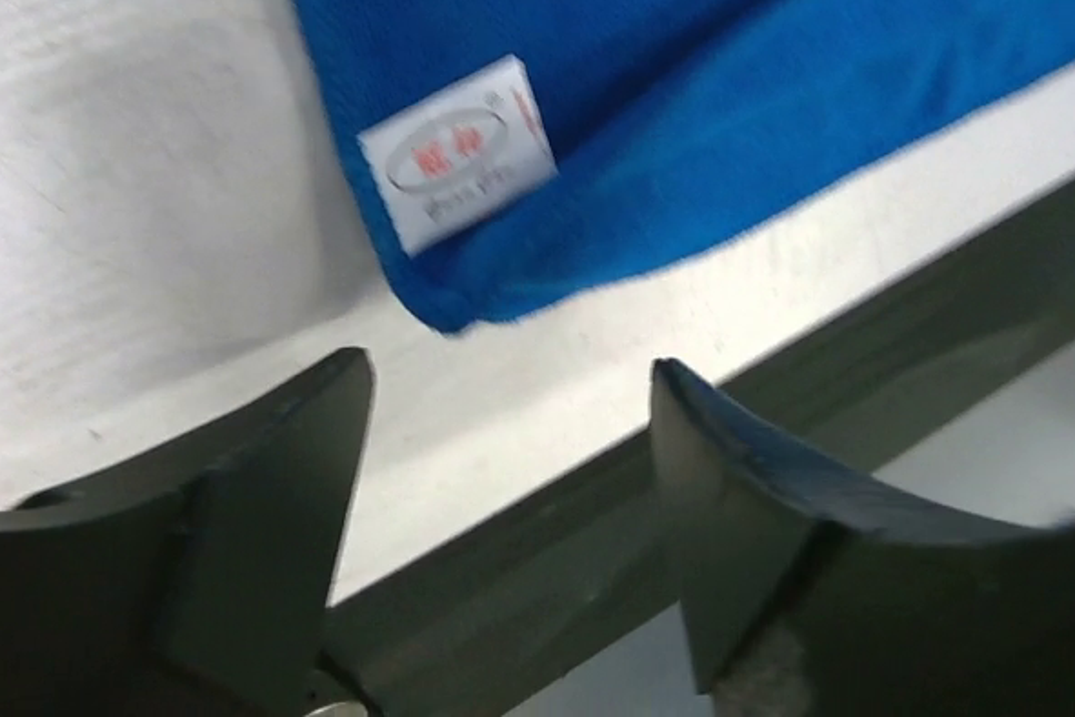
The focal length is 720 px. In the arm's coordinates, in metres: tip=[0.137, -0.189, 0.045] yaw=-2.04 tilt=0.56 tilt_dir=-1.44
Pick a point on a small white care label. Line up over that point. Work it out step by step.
Small white care label: pixel (459, 153)
Spot straight below the gripper: (468, 316)
Error right in the picture ≈ 0.002 m
Error up in the picture ≈ 0.037 m
Picture right, in the arm's axes = (cos(yaw), sin(yaw)) = (cos(-2.04), sin(-2.04)) = (-0.452, -0.892)
Picture up, in the arm's axes = (-sin(yaw), cos(yaw)) = (0.892, -0.452)
Move = error right × picture right + error up × picture up = 0.002 × (-0.452, -0.892) + 0.037 × (0.892, -0.452) = (0.032, -0.019) m
Target = tip + move = (0.137, -0.189) + (0.032, -0.019) = (0.169, -0.208) m
Length of the move = √(0.032² + (-0.019)²) = 0.037 m
Lined up before moving (within 0.02 m)? 0.037 ≥ 0.02, so no
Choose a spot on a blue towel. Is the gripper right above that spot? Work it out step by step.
Blue towel: pixel (739, 20)
Spot straight below the gripper: (468, 316)
Error right in the picture ≈ 0.072 m
Error up in the picture ≈ 0.058 m
Picture right, in the arm's axes = (cos(yaw), sin(yaw)) = (cos(-2.04), sin(-2.04)) = (-0.452, -0.892)
Picture up, in the arm's axes = (-sin(yaw), cos(yaw)) = (0.892, -0.452)
Move = error right × picture right + error up × picture up = 0.072 × (-0.452, -0.892) + 0.058 × (0.892, -0.452) = (0.019, -0.090) m
Target = tip + move = (0.137, -0.189) + (0.019, -0.090) = (0.156, -0.279) m
Length of the move = √(0.019² + (-0.090)²) = 0.092 m
Lined up (within 0.02 m)? 0.092 ≥ 0.02, so no
